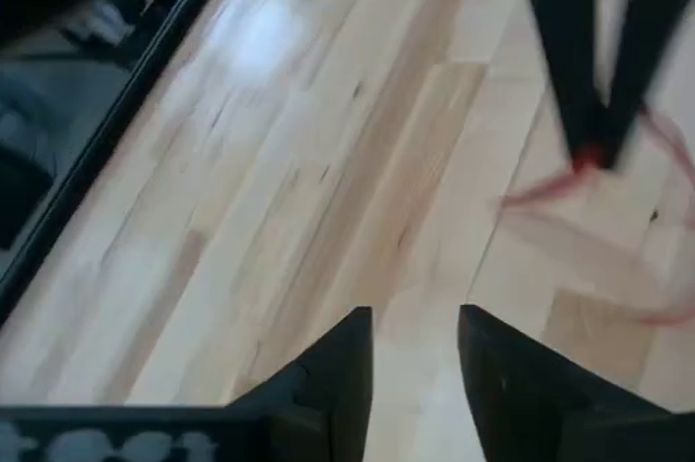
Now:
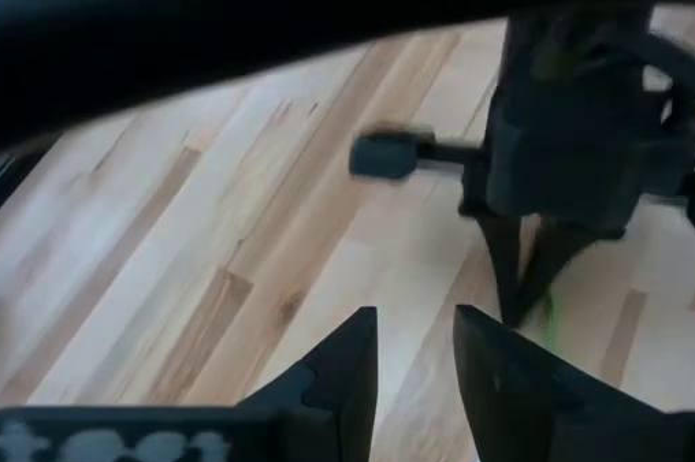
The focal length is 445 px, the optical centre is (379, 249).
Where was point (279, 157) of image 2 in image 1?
[293, 238]
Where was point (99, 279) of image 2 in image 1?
[114, 394]
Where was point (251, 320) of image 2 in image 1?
hidden
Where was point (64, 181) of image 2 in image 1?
[74, 276]
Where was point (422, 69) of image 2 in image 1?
[444, 115]
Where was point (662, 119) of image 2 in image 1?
moved
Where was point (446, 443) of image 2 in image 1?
out of view
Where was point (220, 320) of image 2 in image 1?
hidden
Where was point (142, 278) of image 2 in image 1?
[158, 392]
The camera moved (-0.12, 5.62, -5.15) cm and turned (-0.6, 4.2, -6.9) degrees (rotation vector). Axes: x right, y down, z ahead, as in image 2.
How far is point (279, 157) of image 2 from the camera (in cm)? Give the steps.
In image 1: (293, 238)
Lens distortion: small
Corrected for the turn = (293, 238) rotated by (0.6, -4.2, 6.9) degrees = (261, 221)
Parallax in y = 221 - 157 = 64 px
Pixels from centre = 221 - 249 = -28 px
Depth = (focal length * move down - pixels from centre * move ahead) / parallax = (445 * 5.62 - (-28) * (-5.15)) / 64 = (2500.9 - 144.2) / 64 = 2356.7 / 64 = 36.8 cm
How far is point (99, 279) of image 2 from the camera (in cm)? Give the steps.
In image 1: (114, 394)
Lens distortion: small
Corrected for the turn = (114, 394) rotated by (0.6, -4.2, 6.9) degrees = (52, 360)
Parallax in y = 360 - 279 = 81 px
Pixels from centre = 360 - 249 = 111 px
Depth = (focal length * move down - pixels from centre * move ahead) / parallax = (445 * 5.62 - 111 * (-5.15)) / 81 = (2500.9 - (-571.65)) / 81 = 3072.55 / 81 = 37.9 cm
